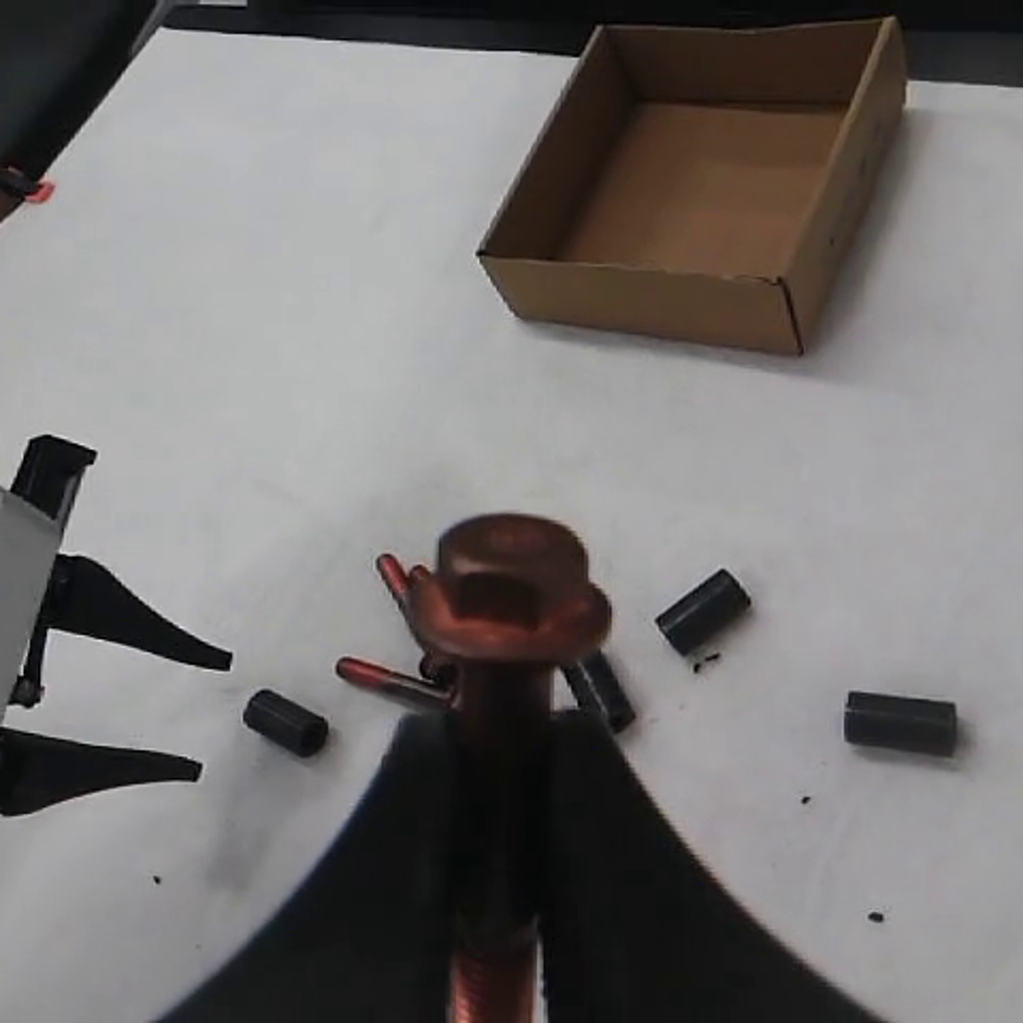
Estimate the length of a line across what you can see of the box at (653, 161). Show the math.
True size ~ 15.9 cm
Edges: (535, 145), (871, 191)
Apparent size = sqrt((871 - 535)**2 + (191 - 145)**2) = 339 px
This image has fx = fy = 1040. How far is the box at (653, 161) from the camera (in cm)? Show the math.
Distance from the camera = focal length * true size / apparent size = 1040 * 15.9 / 339 = 48.8 cm
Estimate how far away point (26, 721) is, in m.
0.52
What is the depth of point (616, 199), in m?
0.55
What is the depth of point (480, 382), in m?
0.52
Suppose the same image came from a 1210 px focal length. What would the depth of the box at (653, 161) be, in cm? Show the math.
Distance from the camera = focal length * true size / apparent size = 1210 * 15.9 / 339 = 56.8 cm
